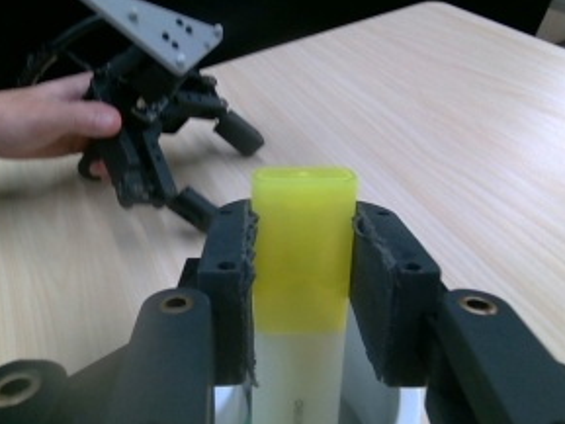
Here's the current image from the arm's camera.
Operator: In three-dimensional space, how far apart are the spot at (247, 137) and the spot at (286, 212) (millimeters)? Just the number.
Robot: 263
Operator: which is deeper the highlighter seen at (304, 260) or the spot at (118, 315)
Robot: spot at (118, 315)
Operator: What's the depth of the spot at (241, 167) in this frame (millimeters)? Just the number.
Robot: 359
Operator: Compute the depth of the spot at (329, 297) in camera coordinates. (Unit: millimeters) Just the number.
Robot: 104
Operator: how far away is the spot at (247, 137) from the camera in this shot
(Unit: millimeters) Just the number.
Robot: 351
